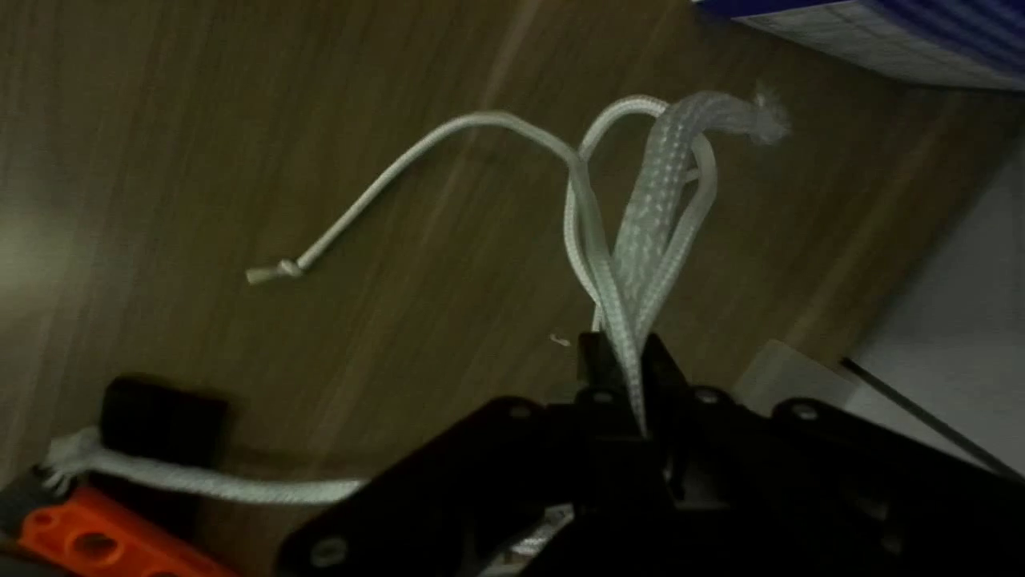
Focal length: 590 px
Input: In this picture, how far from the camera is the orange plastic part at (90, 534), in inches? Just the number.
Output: 14.4
